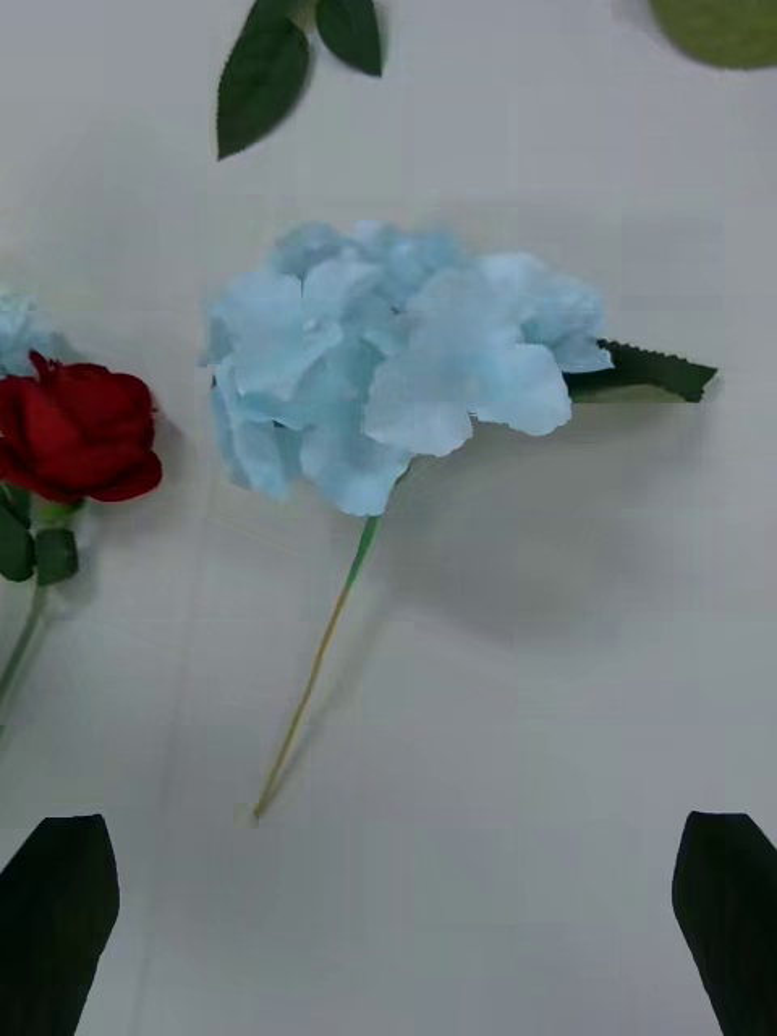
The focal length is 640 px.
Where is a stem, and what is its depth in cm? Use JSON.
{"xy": [266, 793], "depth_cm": 31.4}
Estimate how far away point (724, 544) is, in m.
0.255
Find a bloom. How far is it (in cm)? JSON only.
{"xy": [72, 433], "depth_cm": 30.0}
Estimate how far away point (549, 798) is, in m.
0.270
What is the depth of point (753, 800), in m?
0.245
